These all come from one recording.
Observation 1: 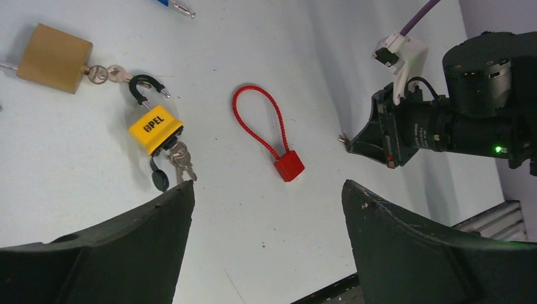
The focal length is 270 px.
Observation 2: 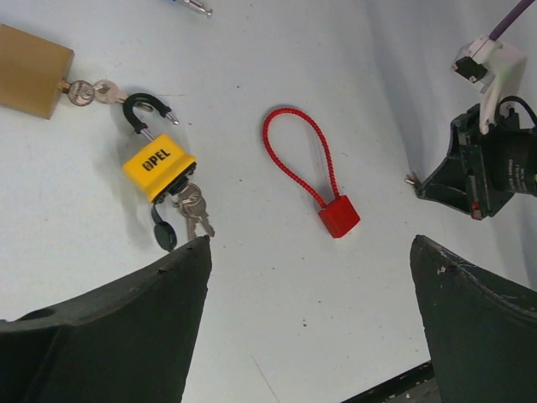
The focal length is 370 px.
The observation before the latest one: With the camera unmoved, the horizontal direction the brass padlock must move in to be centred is right.
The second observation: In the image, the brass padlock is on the left.
